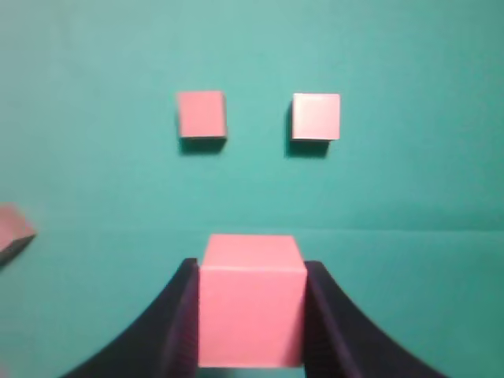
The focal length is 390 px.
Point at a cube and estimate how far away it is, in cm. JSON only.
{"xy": [253, 275], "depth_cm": 10.6}
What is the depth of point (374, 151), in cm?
29.5
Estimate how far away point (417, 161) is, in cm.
29.7
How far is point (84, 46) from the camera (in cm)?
29.5
